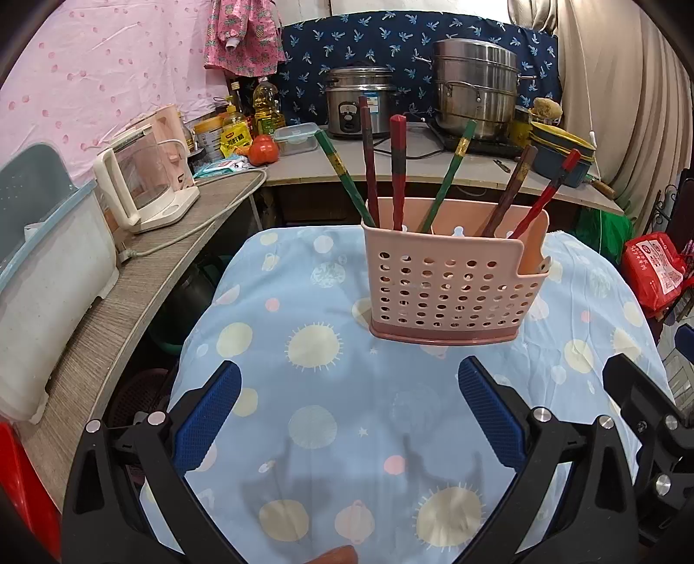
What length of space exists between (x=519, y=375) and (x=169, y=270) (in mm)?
493

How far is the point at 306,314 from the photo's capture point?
0.34 metres

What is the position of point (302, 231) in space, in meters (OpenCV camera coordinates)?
(-0.078, -0.087, 0.455)

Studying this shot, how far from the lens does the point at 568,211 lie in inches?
24.81

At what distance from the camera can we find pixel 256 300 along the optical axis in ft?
1.18

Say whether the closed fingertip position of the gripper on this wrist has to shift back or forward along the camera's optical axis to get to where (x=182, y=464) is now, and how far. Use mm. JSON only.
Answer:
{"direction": "back", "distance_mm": 78}

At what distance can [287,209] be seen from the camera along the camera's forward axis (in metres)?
0.81

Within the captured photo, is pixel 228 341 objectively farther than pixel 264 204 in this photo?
No

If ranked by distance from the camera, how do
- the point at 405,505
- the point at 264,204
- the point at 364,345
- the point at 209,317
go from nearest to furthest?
the point at 405,505 < the point at 364,345 < the point at 209,317 < the point at 264,204

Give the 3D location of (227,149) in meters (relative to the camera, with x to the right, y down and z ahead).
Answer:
(-0.387, -0.428, 0.723)

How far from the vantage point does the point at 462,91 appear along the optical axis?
1.837 ft

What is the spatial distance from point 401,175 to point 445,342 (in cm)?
20.4

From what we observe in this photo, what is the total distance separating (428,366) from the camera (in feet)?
0.89

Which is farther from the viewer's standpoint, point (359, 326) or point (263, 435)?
point (359, 326)

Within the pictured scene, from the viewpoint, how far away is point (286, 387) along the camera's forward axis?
268mm

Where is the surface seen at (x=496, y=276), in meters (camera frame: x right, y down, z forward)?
(0.133, -0.005, 0.212)

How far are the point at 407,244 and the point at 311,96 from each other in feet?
3.66

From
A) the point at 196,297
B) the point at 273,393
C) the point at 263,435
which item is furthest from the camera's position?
the point at 196,297

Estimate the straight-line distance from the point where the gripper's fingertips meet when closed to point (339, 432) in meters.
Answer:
0.15

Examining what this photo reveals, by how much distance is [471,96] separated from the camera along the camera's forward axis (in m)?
0.56

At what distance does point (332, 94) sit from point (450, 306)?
0.80 m

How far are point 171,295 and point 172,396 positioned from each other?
31.4cm

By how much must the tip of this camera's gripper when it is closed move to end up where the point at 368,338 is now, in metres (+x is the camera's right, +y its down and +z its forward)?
(0.024, 0.032, 0.176)

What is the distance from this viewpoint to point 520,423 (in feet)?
0.20

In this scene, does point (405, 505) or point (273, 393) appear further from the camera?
point (273, 393)

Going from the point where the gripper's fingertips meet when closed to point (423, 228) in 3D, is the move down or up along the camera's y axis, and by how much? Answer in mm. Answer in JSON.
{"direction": "up", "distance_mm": 87}

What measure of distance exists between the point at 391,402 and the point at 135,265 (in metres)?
0.47
